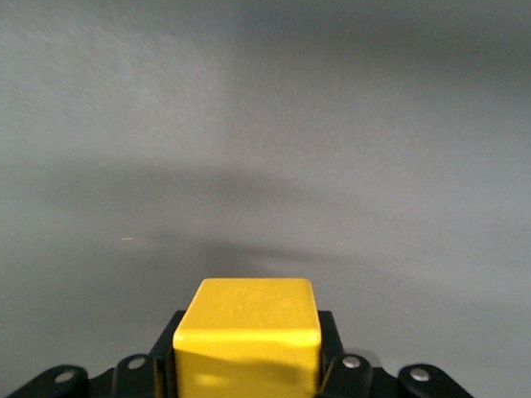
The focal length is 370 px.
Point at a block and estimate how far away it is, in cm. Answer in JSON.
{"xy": [246, 341], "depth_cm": 12.6}
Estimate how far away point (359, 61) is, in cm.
22.1
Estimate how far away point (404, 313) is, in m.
0.250
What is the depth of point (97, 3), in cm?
22.0
